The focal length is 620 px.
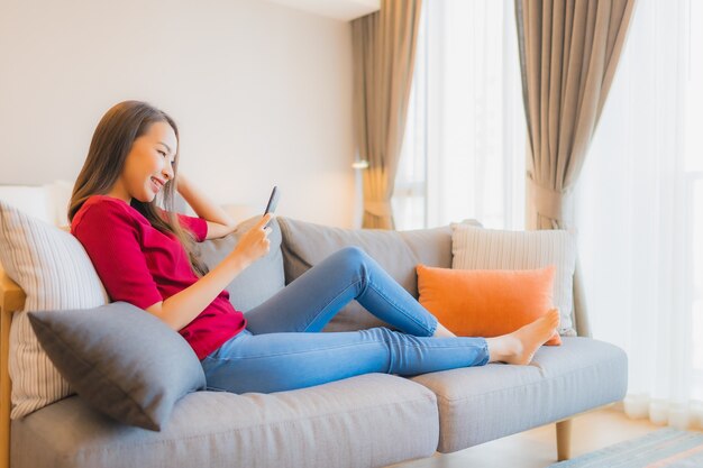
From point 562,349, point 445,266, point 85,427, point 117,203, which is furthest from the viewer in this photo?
point 445,266

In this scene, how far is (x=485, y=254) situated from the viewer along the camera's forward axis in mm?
2469

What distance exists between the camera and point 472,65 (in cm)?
375

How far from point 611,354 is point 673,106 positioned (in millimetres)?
1230

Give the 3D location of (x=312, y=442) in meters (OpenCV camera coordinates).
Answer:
(-0.09, 0.47, 1.40)

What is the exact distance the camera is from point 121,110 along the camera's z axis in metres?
1.65

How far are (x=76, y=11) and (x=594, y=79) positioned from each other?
9.66 feet

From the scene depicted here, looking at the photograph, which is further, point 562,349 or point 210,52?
point 210,52

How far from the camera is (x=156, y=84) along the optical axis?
13.0 ft

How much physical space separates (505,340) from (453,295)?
35cm

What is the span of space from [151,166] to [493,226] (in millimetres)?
2378

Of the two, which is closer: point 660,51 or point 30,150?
point 660,51

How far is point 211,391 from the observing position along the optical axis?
5.03 feet

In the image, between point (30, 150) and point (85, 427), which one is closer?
point (85, 427)

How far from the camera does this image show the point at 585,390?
2.01m

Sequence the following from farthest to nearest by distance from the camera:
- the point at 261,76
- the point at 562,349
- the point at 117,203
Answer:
1. the point at 261,76
2. the point at 562,349
3. the point at 117,203

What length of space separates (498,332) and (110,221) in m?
1.36

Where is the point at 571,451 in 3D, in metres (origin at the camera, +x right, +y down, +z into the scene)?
(0.80, 0.80, 2.27)

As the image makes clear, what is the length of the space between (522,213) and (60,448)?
2.75 meters

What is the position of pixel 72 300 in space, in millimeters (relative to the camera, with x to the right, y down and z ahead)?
(-610, 145, 1355)

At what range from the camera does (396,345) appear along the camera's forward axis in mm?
1792

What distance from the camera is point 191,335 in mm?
1581

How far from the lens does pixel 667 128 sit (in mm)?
2715
